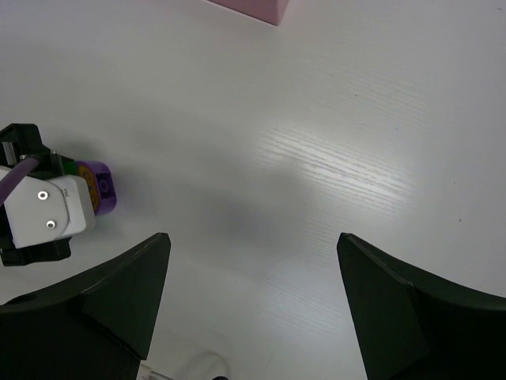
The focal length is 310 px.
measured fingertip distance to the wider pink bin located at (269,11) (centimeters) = 24.7
